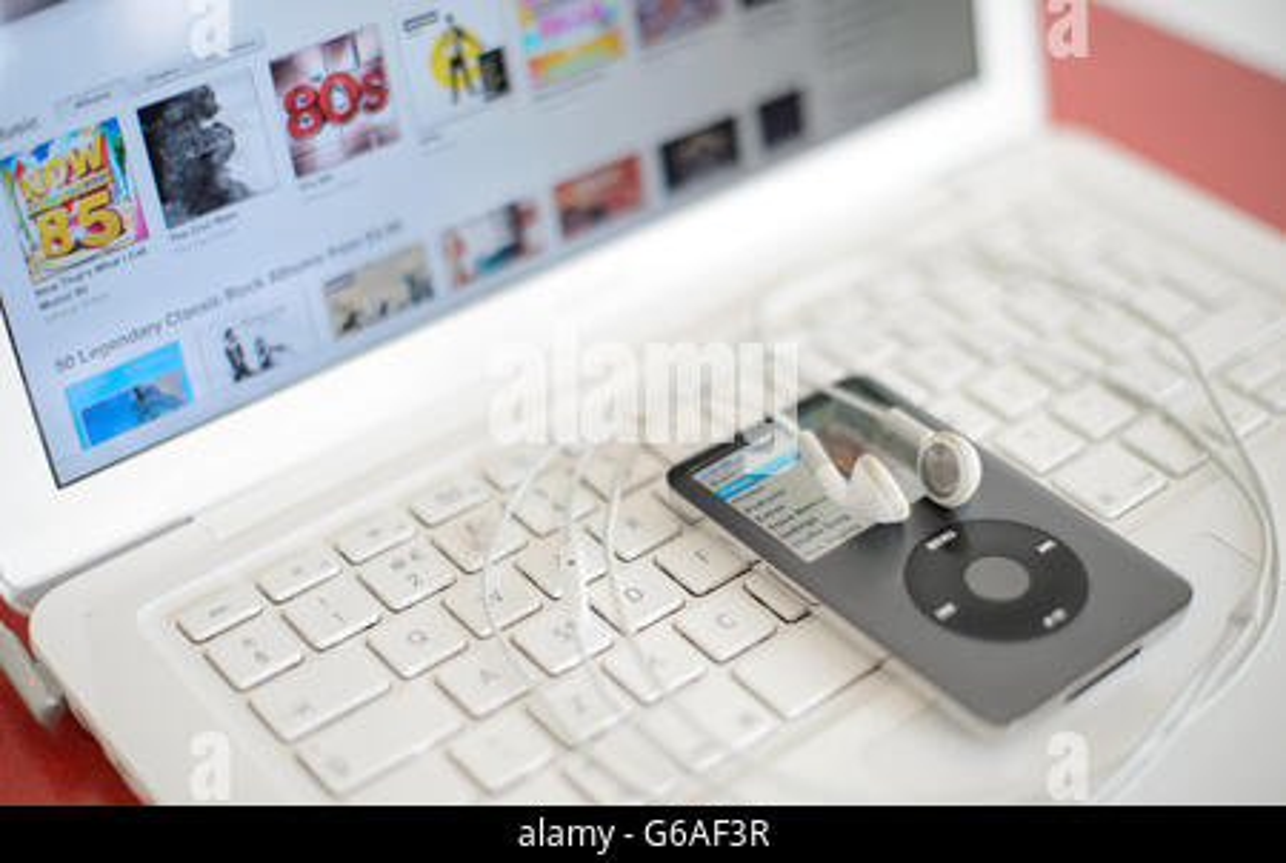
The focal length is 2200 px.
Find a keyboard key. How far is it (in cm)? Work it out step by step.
Pixel: (378, 738)
Endpoints: (310, 770), (450, 704)
Size in the image = sqrt((450 - 310)**2 + (770 - 704)**2) = 155 px
True size ~ 2.7 cm
Depth = focal length * true size / size in the image = 2200 * 2.7 / 155 = 38.3 cm
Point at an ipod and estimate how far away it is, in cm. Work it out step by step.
Pixel: (944, 567)
Endpoints: (681, 464), (1138, 647)
Size in the image = sqrt((1138 - 681)**2 + (647 - 464)**2) = 492 px
True size ~ 8.8 cm
Depth = focal length * true size / size in the image = 2200 * 8.8 / 492 = 39.3 cm
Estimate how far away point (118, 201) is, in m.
0.396
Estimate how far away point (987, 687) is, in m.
0.372
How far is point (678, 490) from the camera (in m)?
0.415
